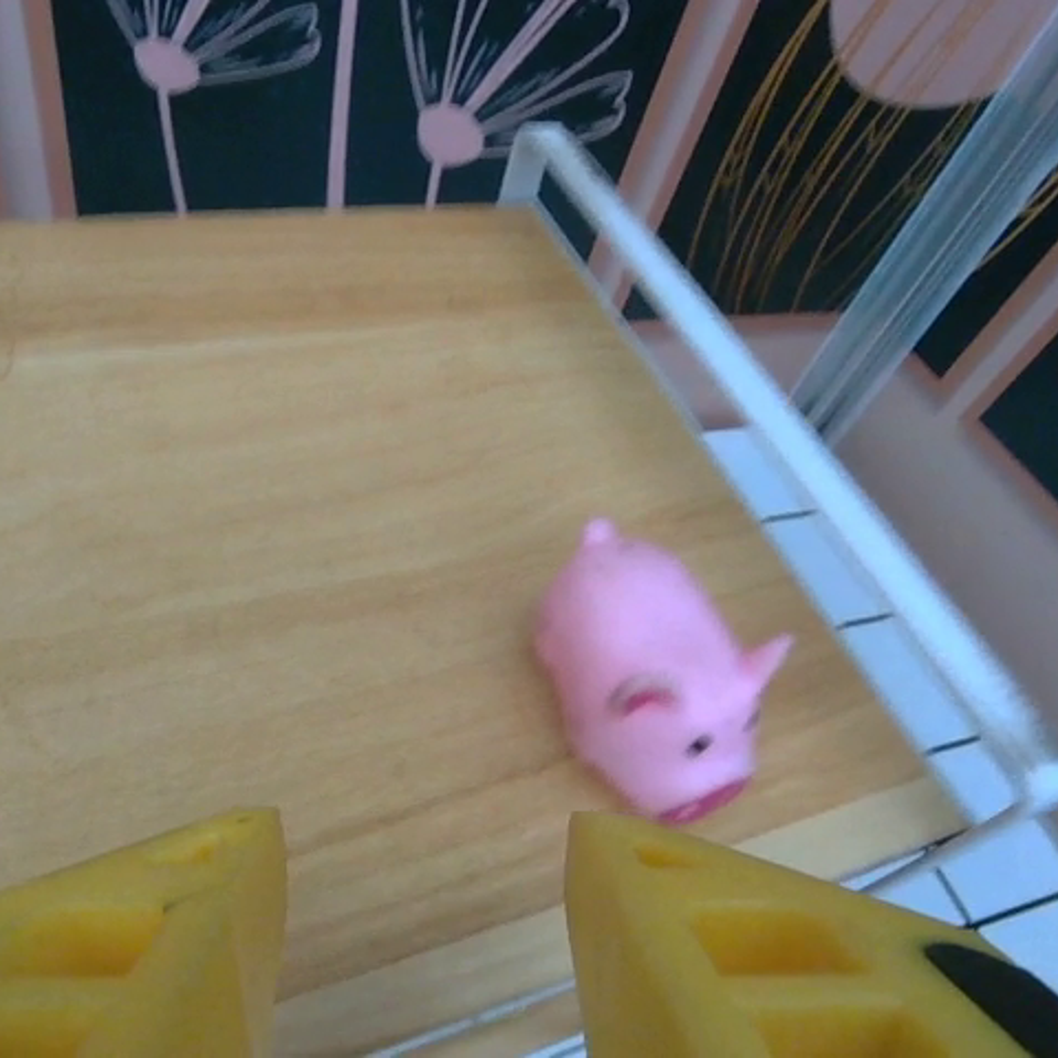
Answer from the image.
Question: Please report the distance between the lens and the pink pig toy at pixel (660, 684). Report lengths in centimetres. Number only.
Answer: 13.2

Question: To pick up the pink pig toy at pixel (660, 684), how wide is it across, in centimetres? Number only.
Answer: 4.1

